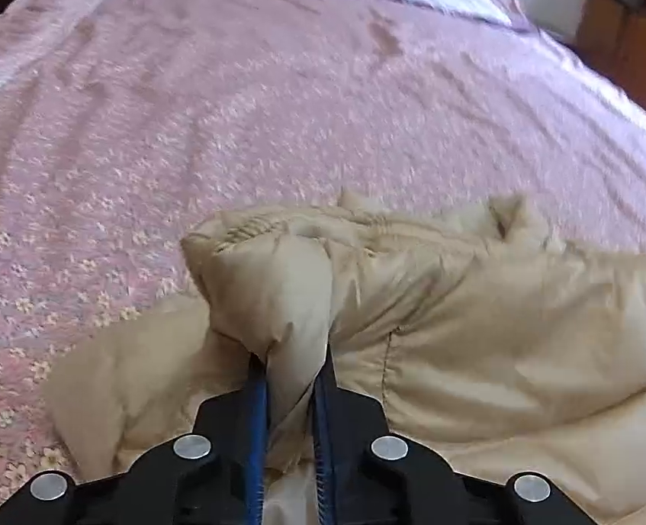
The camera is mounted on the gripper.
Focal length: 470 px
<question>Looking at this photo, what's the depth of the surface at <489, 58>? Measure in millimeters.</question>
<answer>About 897 mm.</answer>
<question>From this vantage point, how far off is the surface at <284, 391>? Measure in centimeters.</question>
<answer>Depth: 10.1 cm.</answer>
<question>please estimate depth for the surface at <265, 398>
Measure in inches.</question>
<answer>It's 3.8 in away.</answer>
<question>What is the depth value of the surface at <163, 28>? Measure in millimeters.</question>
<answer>Its depth is about 712 mm.</answer>
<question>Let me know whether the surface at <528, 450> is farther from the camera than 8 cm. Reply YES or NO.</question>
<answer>YES</answer>
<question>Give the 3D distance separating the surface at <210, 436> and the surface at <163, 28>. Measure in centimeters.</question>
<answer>Just about 81.1 cm.</answer>
